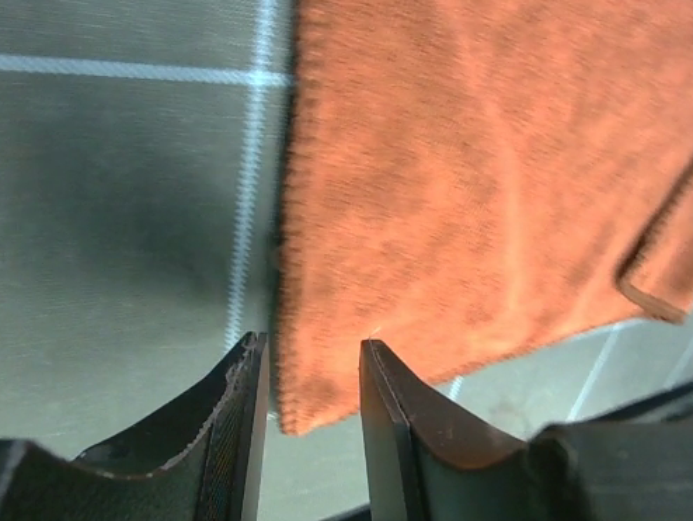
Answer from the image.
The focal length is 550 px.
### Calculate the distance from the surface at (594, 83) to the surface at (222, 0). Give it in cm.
12.9

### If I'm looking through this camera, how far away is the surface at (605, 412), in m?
0.335

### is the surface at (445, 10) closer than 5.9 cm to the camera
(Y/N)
N

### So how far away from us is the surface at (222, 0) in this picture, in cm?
11.5

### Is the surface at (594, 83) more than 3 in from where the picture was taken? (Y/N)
Y

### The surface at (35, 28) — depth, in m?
0.100

